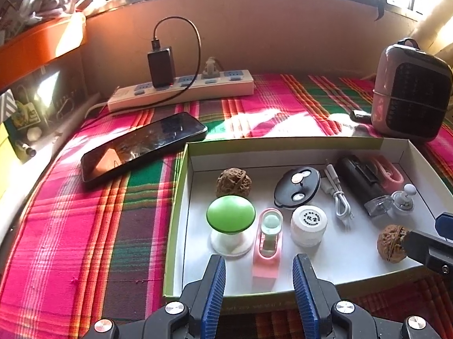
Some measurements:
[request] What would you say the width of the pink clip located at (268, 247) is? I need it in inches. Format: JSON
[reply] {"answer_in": 0.7}
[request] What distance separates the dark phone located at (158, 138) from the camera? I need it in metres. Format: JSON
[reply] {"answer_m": 0.266}
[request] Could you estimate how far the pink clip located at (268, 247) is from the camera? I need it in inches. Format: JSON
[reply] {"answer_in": 6.2}
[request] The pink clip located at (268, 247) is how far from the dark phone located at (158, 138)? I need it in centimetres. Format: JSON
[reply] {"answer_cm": 19.5}
